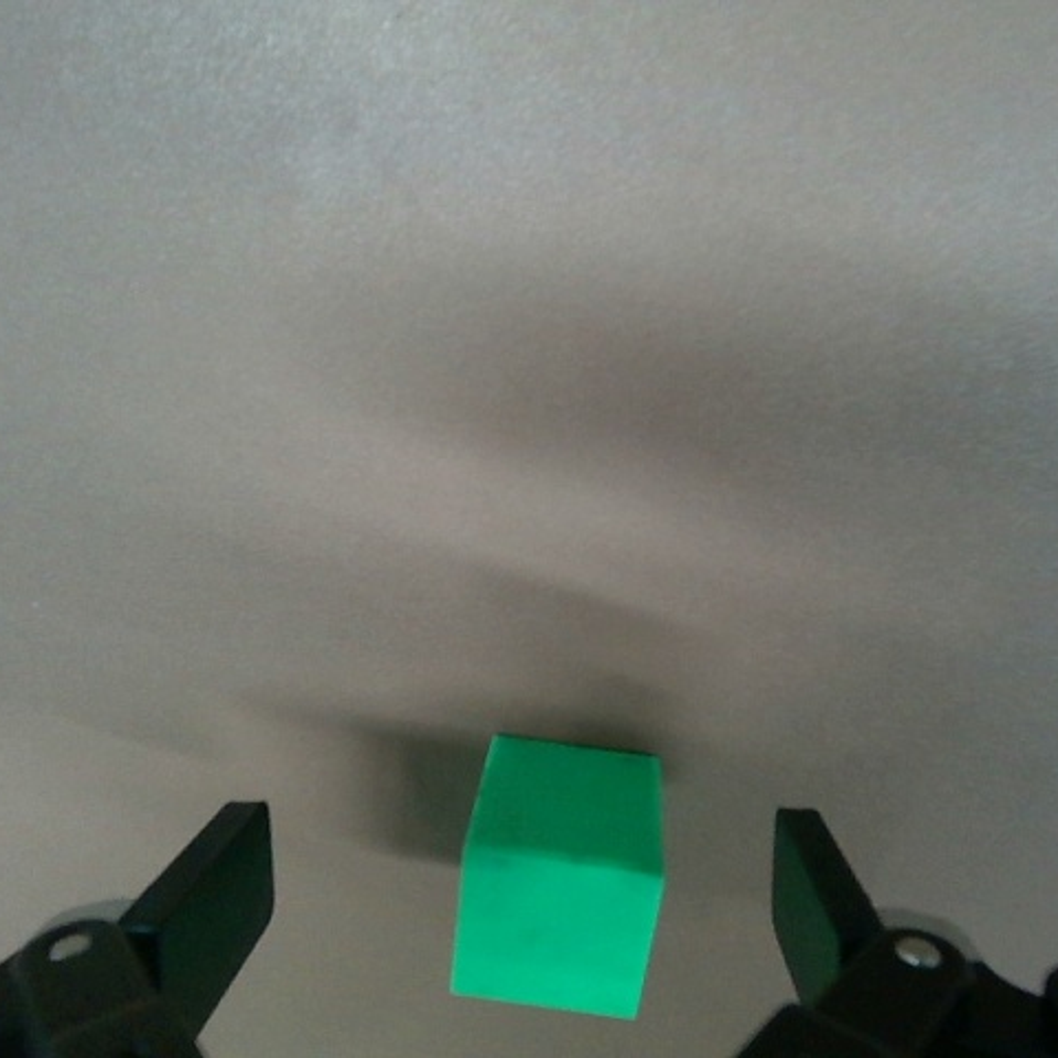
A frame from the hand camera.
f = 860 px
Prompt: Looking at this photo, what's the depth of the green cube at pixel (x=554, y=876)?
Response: 0.141 m or so.

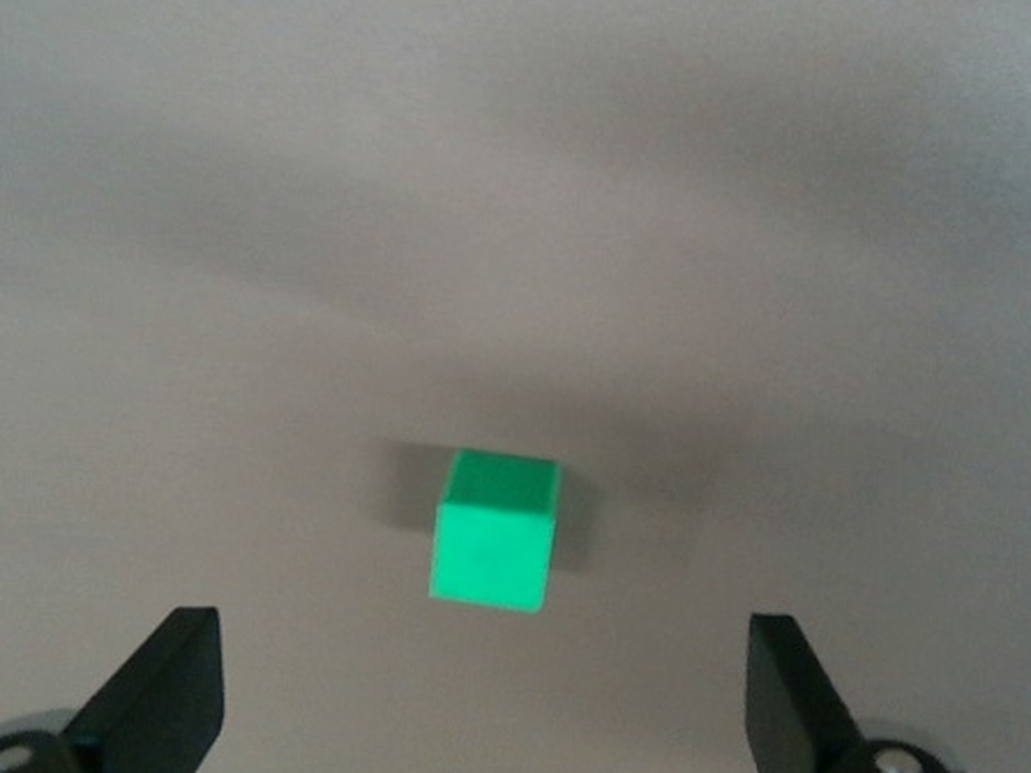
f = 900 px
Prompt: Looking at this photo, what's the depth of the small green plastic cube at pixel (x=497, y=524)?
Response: 0.266 m or so.

